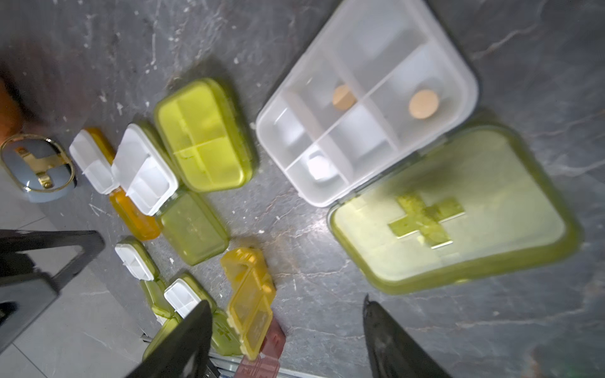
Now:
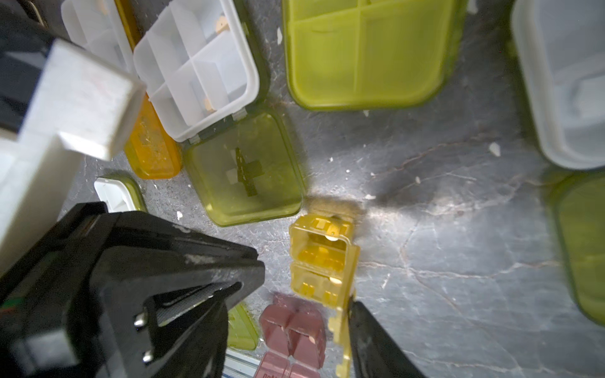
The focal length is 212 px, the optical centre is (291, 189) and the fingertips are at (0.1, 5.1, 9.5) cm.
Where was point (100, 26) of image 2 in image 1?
[92, 159]
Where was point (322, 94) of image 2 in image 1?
[204, 184]
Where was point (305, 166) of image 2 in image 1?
[222, 218]
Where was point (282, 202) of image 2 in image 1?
[220, 242]
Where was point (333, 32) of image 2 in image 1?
[190, 157]
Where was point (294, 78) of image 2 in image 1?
[187, 178]
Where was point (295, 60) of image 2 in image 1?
[183, 170]
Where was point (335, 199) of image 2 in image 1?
[246, 236]
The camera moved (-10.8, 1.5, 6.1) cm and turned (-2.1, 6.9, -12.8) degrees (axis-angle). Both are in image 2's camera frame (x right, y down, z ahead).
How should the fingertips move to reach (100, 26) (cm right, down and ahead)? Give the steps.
Same point in image 1: (92, 159)
Lens distortion: small, but non-square pixels can throw off triangulation
Depth by eye: about 15.9 cm
Right of the camera: about -14.3 cm
Down from the camera: about -11.4 cm
Offset = (right, down, depth) - fingertips = (-14.3, -11.4, 15.9) - (0.1, 5.1, 9.5) = (-14.4, -16.5, 6.4) cm
If I closed now, would that point be between the fingertips? no
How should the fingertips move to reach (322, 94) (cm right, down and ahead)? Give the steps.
Same point in image 1: (204, 184)
Lens distortion: small
With the camera's turn undone = (204, 184) rotated by (2.1, -6.9, 12.8) degrees = (177, 152)
Shift in x = 177 - 322 = -145 px
Pixels from centre = 177 - 291 = -114 px
Depth = (focal length * move right - pixels from centre * move ahead) / shift = (212 * (-10.8) - (-114) * 6.1) / (-145) = (-2289.6 - (-695.4)) / (-145) = -1594.2 / (-145) = 11.0 cm
Right of the camera: about 1.6 cm
Down from the camera: about -4.6 cm
Offset = (right, down, depth) - fingertips = (1.6, -4.6, 11.0) - (0.1, 5.1, 9.5) = (1.5, -9.7, 1.5) cm
If I closed now, would that point be between the fingertips? no
